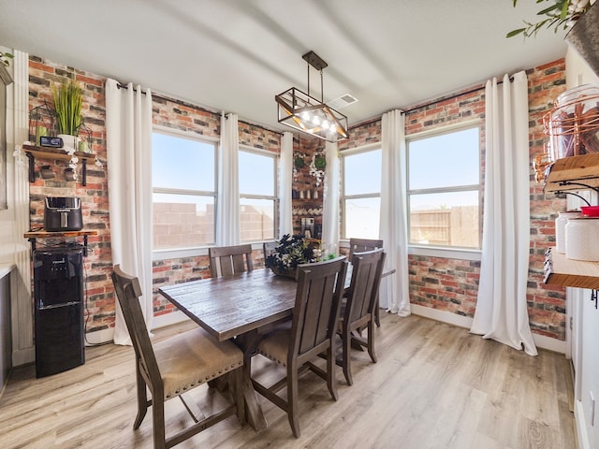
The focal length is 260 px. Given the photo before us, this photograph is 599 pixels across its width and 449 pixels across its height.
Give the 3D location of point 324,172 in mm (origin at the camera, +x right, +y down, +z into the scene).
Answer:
(415, -870, 4426)

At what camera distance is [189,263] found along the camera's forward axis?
338cm

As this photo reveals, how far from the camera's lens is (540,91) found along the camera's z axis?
8.45 ft

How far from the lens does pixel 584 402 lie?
5.00 ft

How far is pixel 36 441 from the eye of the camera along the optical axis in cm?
158

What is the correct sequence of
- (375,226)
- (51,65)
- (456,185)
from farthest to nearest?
(375,226), (456,185), (51,65)

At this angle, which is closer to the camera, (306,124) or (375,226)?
(306,124)

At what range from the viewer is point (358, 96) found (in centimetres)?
316

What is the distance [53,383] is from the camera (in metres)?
2.11

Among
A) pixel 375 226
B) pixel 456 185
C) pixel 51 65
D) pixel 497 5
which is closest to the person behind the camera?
pixel 497 5

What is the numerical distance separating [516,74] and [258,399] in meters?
3.75

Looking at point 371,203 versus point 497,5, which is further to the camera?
point 371,203

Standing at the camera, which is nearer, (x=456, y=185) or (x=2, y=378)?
(x=2, y=378)

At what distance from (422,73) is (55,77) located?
11.6 ft

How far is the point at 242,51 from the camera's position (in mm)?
2299

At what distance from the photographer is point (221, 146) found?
11.7 ft

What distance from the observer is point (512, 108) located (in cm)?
266

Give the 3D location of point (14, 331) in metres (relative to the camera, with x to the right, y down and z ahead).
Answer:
(-2.49, 0.94, 2.31)

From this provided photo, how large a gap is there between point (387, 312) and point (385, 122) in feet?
8.50

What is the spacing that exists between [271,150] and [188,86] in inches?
62.8

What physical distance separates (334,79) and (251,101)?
3.61 feet

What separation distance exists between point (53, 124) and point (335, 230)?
356 cm

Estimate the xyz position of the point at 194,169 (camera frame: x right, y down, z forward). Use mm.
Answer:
(-1415, -736, 3551)
